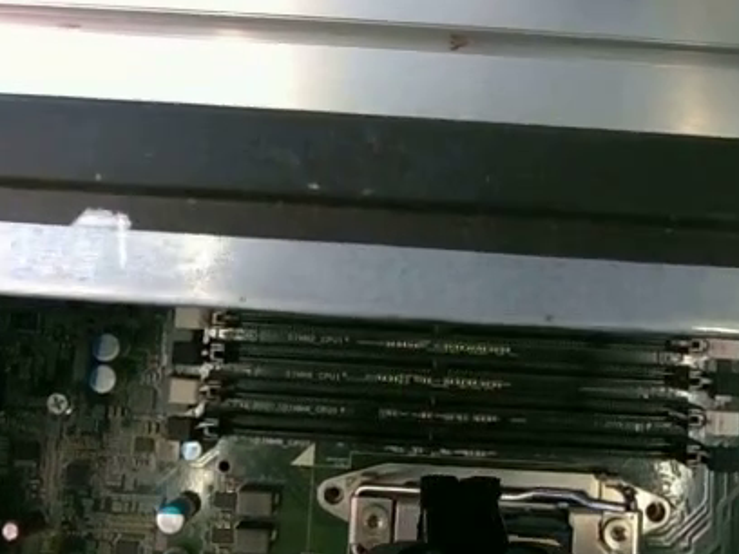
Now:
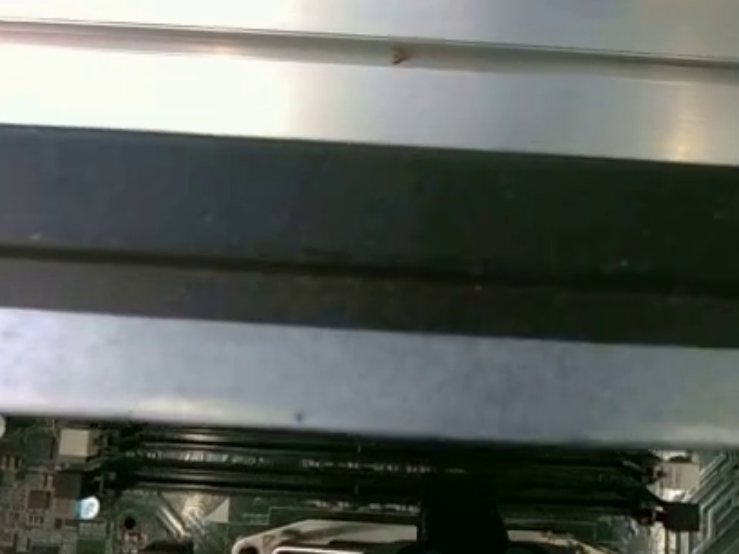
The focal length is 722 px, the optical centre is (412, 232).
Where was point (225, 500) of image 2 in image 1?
[311, 445]
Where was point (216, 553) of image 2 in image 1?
[303, 493]
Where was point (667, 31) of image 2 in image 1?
[706, 20]
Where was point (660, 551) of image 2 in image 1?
[703, 491]
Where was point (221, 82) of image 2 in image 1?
[293, 66]
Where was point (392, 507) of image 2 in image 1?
[460, 453]
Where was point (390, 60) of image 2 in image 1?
[447, 46]
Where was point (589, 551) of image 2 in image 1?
[639, 492]
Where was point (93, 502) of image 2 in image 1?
[196, 446]
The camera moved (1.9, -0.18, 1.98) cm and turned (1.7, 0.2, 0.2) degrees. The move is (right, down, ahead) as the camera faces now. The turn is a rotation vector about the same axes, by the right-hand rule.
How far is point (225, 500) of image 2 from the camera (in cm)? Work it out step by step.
Same point in image 1: (311, 445)
Lens distortion: small
Corrected for the turn = (311, 445) rotated by (-1.7, -0.2, -0.2) degrees = (308, 469)
Disparity in x = 308 - 225 = 83 px
Pixels from centre = 308 - 412 = -104 px
Depth = (focal length · move right - pixels from centre · move ahead) / disparity = (722 · 1.9 - (-104) · 1.98) / 83 = (1371.8 - (-205.92)) / 83 = 1577.72 / 83 = 19.0 cm
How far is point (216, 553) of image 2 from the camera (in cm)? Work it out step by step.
Same point in image 1: (303, 493)
Lens distortion: small
Corrected for the turn = (303, 493) rotated by (-1.7, -0.2, -0.2) degrees = (300, 518)
Disparity in x = 300 - 216 = 84 px
Pixels from centre = 300 - 412 = -112 px
Depth = (focal length · move right - pixels from centre · move ahead) / disparity = (722 · 1.9 - (-112) · 1.98) / 84 = (1371.8 - (-221.76)) / 84 = 1593.56 / 84 = 19.0 cm
